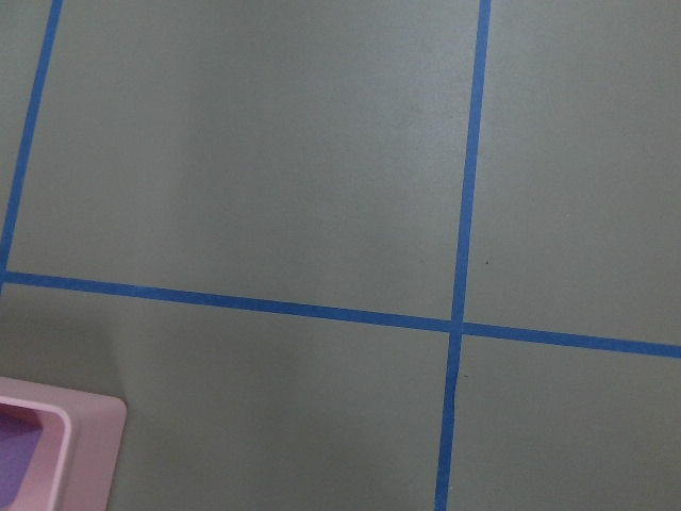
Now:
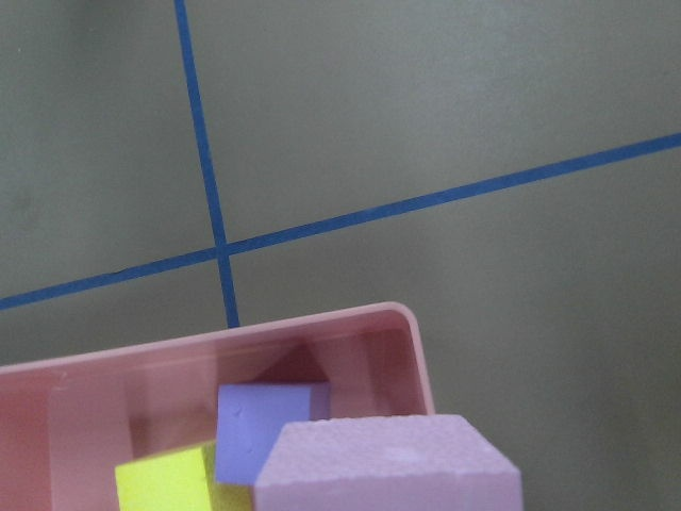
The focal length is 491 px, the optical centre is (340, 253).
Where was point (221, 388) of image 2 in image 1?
out of view
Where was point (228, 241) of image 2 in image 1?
[7, 268]
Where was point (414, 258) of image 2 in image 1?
[160, 344]
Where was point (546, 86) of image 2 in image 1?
[324, 237]
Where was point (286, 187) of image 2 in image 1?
[77, 240]
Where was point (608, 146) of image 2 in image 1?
[350, 307]
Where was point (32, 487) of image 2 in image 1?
out of view
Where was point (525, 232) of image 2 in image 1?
[256, 355]
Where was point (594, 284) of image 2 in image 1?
[291, 419]
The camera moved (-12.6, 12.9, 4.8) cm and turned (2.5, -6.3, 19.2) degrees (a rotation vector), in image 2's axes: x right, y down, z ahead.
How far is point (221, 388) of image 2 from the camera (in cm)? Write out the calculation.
In image 1: out of view, so can't triangulate
Depth: about 31.8 cm
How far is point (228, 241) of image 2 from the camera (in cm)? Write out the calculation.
In image 1: (7, 268)
Lens distortion: small
Without the rotation = (7, 268) rotated by (-2.5, 6.3, -19.2) degrees = (103, 382)
Shift in y = 382 - 241 = 141 px
Pixels from centre = 382 - 253 = 129 px
Depth = (focal length * move down - pixels from centre * move ahead) / shift = (491 * 12.9 - 129 * 4.8) / 141 = (6333.9 - 619.2) / 141 = 5714.7 / 141 = 40.5 cm
